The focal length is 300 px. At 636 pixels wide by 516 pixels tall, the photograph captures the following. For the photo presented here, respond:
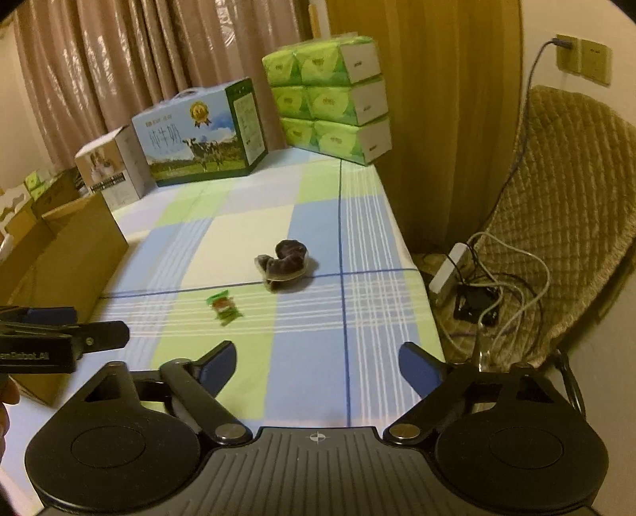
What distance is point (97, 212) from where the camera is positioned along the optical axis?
0.398 meters

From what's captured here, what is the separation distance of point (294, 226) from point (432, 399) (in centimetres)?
39.4

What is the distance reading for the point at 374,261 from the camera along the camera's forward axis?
0.367 m

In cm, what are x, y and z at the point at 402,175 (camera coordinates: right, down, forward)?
(22.5, -26.3, 73.8)

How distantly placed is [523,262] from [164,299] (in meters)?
0.779

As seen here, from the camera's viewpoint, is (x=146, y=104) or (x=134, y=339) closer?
(x=134, y=339)

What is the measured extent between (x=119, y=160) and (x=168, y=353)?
0.529m

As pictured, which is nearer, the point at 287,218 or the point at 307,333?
the point at 307,333

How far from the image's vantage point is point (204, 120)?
1.715 feet

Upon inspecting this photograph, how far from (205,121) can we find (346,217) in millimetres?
367

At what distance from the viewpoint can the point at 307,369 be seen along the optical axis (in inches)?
10.81

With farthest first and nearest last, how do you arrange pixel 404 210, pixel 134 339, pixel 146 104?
1. pixel 146 104
2. pixel 404 210
3. pixel 134 339

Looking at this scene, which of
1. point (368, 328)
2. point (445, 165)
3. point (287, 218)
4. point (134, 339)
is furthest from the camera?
point (445, 165)

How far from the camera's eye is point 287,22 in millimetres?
1014

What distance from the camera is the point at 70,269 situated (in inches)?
13.07

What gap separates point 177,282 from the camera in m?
0.397

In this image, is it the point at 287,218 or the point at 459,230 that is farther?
the point at 459,230

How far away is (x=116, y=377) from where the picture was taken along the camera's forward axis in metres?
0.068

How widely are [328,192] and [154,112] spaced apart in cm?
44.2

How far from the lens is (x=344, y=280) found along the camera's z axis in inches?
13.80

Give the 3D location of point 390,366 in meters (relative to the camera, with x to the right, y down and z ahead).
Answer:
(0.069, 0.086, 0.262)

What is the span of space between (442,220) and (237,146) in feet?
2.056

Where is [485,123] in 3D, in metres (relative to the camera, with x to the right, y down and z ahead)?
(0.456, -0.409, 0.634)
